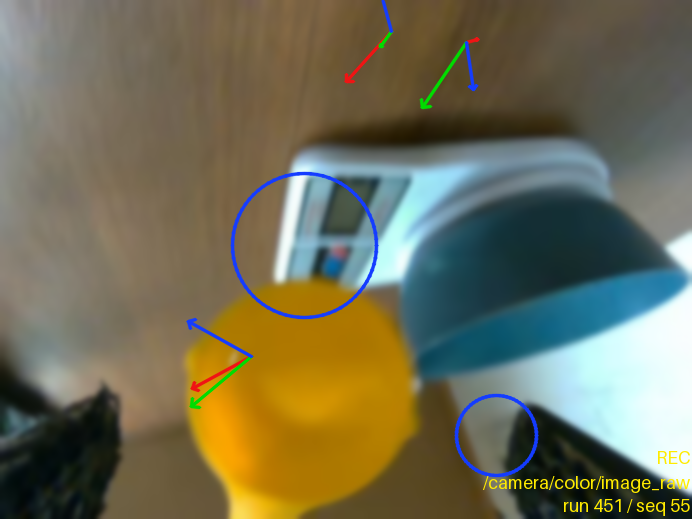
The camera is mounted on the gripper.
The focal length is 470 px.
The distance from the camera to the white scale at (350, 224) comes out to 11.3 inches.
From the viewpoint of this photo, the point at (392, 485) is 38.1 inches away.
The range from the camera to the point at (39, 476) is 2.6 inches.
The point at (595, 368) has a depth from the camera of 27.9 inches.
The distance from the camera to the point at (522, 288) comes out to 8.9 inches.
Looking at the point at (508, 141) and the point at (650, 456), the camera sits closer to the point at (508, 141).
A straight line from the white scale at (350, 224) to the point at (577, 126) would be 5.8 inches long.
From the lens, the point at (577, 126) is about 11.3 inches away.
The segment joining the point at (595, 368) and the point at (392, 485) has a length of 19.1 inches.
